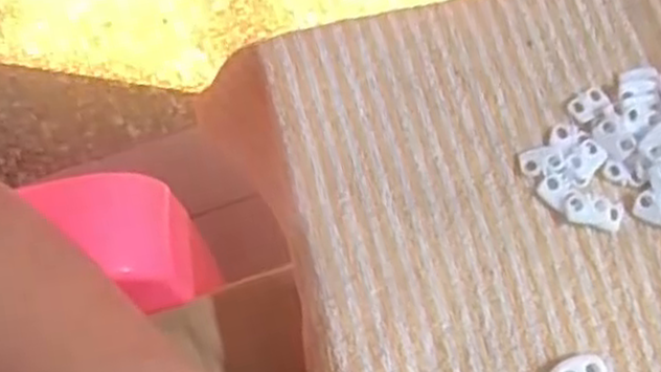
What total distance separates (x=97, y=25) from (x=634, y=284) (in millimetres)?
755

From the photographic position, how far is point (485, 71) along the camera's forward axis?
370 mm

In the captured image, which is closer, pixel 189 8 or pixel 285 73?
pixel 285 73

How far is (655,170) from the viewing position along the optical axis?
34.5 cm

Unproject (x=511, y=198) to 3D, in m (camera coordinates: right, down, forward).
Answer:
(0.078, 0.005, 0.347)

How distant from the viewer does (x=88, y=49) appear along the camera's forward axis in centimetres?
93.5

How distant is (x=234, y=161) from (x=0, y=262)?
59.3 centimetres

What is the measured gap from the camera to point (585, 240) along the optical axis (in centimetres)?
34.1

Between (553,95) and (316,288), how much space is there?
139mm

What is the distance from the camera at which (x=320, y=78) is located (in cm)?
36.5

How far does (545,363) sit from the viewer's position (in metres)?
0.323

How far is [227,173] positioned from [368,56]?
52.3 cm

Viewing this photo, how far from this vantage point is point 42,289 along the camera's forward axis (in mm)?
277

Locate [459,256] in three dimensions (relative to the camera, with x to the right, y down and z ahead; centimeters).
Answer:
(5.4, 2.9, 33.9)

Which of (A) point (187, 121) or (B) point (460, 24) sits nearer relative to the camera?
(B) point (460, 24)

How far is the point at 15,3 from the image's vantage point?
93.9cm

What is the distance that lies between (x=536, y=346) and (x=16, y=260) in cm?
20.2

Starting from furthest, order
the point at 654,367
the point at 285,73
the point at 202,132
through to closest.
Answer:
the point at 202,132 > the point at 285,73 > the point at 654,367

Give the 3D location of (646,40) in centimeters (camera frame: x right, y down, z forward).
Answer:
(14.6, -6.7, 37.4)

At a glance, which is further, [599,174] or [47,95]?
[47,95]

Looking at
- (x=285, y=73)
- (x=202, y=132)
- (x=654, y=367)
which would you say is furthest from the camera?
(x=202, y=132)

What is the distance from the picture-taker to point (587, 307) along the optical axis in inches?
13.08

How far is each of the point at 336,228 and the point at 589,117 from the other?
0.406 feet
